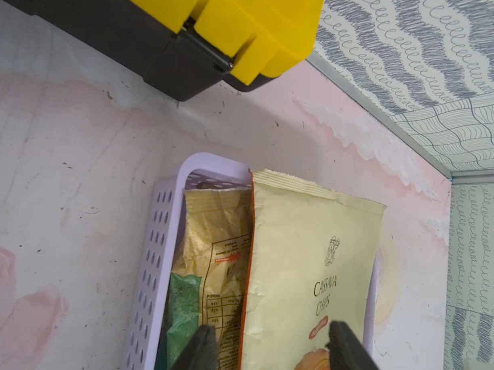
### How far does the tan-gold bag seen at [316, 227] sit to either side of the jaws?
right 1.5 in

### if the hand moves 10 in straight ahead, does it still fall short of the tan-gold bag seen at [316, 227]
Return a boolean.
false

